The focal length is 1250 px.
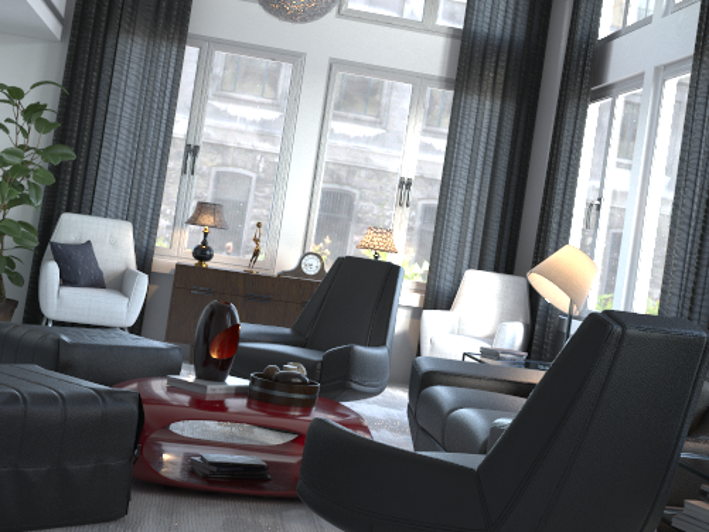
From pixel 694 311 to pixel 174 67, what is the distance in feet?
13.3

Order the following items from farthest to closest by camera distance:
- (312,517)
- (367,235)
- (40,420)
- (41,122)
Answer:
(367,235) → (41,122) → (312,517) → (40,420)

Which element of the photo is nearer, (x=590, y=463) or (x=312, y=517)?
(x=590, y=463)

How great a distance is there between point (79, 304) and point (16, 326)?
89.4 inches

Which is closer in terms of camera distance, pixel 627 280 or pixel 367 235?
pixel 627 280

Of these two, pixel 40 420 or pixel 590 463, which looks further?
pixel 40 420

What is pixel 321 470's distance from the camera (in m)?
3.03

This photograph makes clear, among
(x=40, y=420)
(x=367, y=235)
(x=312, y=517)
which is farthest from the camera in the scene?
(x=367, y=235)

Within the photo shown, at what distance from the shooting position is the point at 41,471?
346 centimetres

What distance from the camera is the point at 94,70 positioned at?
806cm

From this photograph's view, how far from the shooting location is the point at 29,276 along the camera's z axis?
8200 millimetres

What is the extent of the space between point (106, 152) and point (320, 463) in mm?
5420

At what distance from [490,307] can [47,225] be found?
2.86 m

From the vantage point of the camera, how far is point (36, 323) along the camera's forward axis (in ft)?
26.6

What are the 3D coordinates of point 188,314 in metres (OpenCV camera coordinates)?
(-1.00, 0.30, 7.83)

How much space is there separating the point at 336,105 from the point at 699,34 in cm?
311

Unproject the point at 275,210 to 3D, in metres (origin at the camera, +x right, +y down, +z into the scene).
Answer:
(-0.52, -0.37, 8.36)

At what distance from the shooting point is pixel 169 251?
8289 mm

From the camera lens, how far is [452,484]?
110 inches

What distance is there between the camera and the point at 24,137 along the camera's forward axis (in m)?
7.67

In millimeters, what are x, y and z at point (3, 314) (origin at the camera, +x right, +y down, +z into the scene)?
(-2044, 282, 7604)

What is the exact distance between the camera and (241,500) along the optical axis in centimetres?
415

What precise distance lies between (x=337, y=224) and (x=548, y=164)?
1.46 meters
